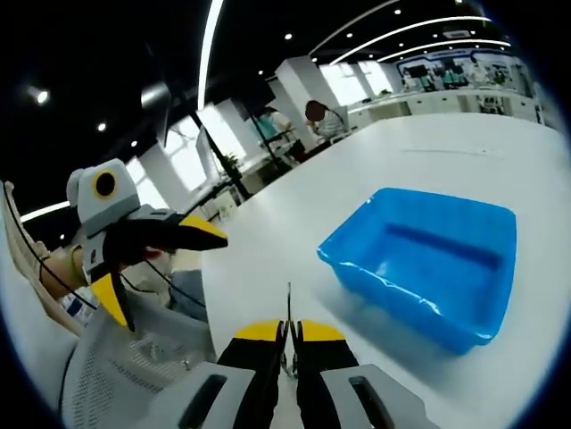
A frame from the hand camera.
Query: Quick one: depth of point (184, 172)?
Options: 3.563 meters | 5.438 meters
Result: 3.563 meters
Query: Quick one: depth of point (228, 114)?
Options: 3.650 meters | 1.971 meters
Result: 3.650 meters
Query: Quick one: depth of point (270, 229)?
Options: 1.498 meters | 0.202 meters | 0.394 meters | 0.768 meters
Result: 0.394 meters
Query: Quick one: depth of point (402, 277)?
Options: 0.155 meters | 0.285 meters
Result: 0.155 meters
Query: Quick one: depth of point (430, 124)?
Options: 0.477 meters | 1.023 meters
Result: 0.477 meters
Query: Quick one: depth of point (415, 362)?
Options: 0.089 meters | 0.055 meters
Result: 0.089 meters
